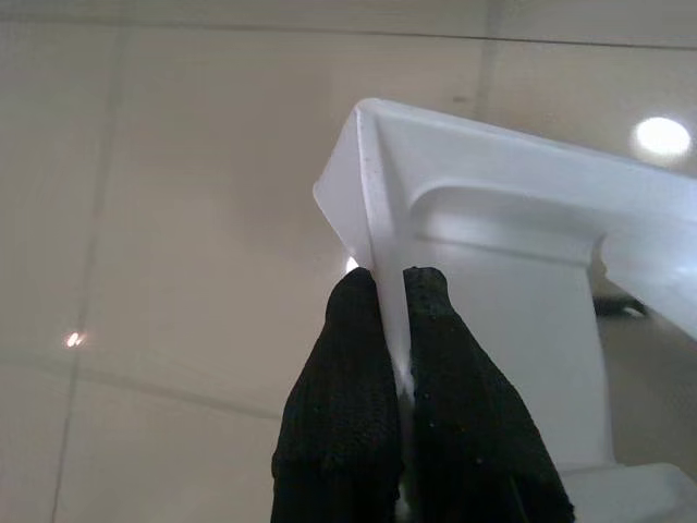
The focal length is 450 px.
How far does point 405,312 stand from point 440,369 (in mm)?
13

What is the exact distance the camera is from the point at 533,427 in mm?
62

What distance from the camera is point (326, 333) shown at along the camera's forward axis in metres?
0.071

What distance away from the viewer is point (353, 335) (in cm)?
7.0

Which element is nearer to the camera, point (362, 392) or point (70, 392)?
point (362, 392)

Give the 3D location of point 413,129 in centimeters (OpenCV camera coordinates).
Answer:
(1.7, -3.5, 11.5)

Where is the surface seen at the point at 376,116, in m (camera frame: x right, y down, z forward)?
(0.007, -0.036, 0.108)

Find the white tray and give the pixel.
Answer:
[522,283]

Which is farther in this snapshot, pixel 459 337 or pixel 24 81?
pixel 24 81

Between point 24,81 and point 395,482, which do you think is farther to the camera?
point 24,81

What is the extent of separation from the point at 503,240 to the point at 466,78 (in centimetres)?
46.6

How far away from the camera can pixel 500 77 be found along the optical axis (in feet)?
1.823

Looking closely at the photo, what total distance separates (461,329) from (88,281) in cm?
75.6

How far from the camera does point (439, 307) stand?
0.075 metres

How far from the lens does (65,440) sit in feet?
2.284

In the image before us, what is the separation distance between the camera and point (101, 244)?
69.4 centimetres

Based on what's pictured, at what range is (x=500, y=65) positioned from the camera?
556 millimetres
